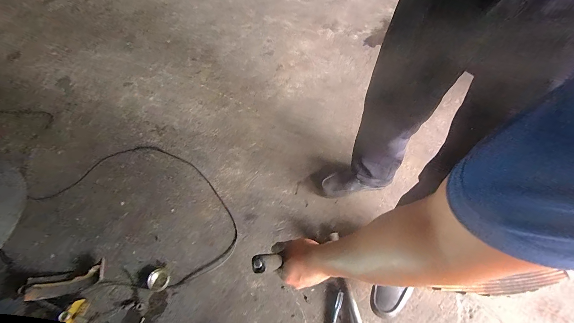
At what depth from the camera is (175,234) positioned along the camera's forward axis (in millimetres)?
1051

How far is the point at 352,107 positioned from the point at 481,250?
1.235m

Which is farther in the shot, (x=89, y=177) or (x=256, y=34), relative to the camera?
(x=256, y=34)

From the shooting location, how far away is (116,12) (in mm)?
2031

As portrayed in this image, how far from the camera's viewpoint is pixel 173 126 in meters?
1.397

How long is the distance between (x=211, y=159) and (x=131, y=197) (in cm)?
39.4

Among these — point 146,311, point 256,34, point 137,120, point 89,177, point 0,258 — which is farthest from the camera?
point 256,34

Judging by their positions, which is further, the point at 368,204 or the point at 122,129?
the point at 122,129

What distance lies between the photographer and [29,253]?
1.046 m

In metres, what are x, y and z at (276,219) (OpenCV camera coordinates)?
(-0.043, 0.241, 1.054)

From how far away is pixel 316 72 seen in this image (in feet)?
5.147

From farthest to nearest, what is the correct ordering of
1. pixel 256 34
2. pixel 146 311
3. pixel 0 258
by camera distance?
pixel 256 34
pixel 0 258
pixel 146 311

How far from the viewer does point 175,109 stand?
145.6cm

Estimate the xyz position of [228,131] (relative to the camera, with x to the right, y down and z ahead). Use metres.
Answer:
(-0.313, -0.161, 1.353)

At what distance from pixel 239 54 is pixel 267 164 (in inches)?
36.85

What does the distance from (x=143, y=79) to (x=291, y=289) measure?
155.1cm

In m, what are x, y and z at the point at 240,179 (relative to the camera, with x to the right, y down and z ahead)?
(-0.214, 0.085, 1.174)

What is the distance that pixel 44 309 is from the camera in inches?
33.79

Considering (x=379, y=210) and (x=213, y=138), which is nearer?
(x=379, y=210)

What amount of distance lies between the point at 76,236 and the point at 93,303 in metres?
0.294

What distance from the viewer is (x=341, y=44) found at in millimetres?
1690

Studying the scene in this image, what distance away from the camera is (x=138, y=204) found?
1.146 m

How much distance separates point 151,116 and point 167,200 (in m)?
0.570
